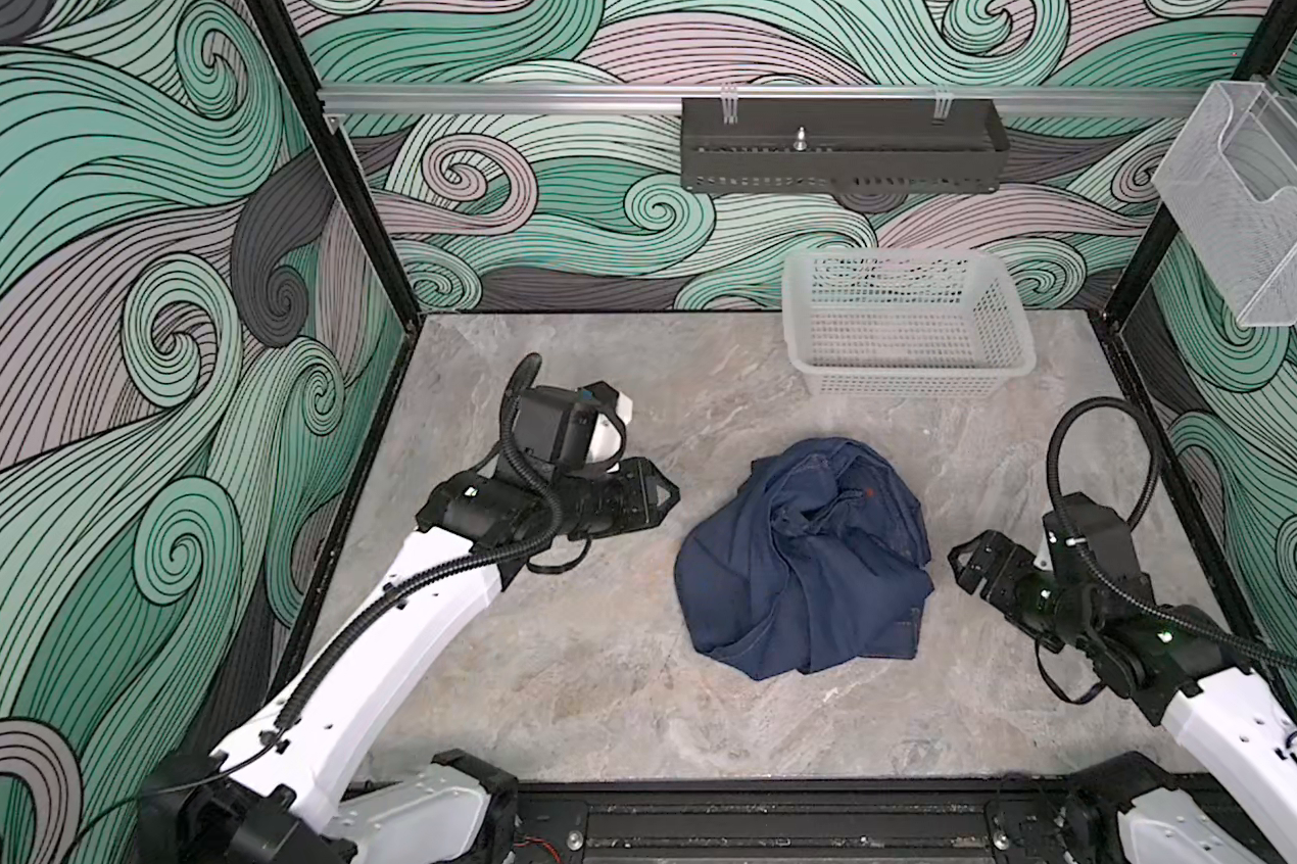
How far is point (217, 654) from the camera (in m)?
0.811
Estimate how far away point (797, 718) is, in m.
0.833
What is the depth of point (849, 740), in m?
0.817
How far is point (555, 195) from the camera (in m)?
1.124
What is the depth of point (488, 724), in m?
0.824
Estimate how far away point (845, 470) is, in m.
0.888
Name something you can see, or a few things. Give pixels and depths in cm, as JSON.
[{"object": "white perforated plastic basket", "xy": [860, 321], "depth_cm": 123.9}]
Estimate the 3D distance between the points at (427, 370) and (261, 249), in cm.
32.0
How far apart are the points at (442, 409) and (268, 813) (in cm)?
78.5
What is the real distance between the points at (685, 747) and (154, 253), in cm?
74.4
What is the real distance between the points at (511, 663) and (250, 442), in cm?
40.5
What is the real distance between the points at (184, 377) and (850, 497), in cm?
75.1
